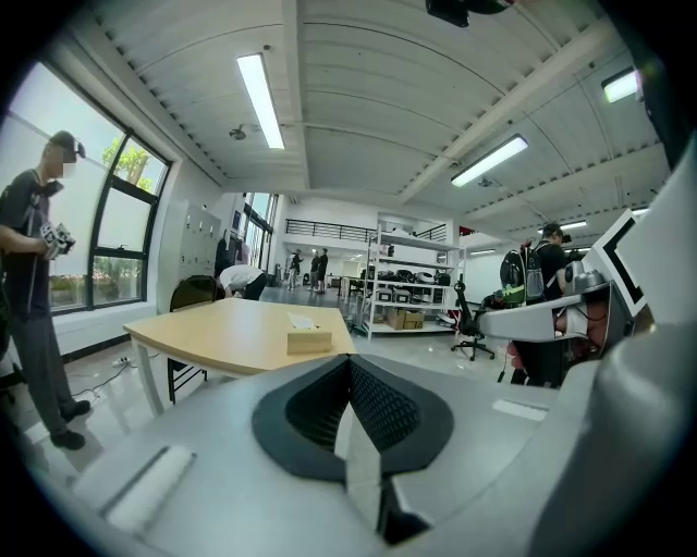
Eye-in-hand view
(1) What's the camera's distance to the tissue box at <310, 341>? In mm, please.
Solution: Close to 550 mm.
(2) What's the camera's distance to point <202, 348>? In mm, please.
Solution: Close to 412 mm.
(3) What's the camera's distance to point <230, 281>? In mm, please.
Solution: Close to 1887 mm.
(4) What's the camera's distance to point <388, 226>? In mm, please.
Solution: Close to 5319 mm.
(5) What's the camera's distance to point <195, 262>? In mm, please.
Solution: Close to 1872 mm.
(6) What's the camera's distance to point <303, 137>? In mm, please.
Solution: Close to 1584 mm.
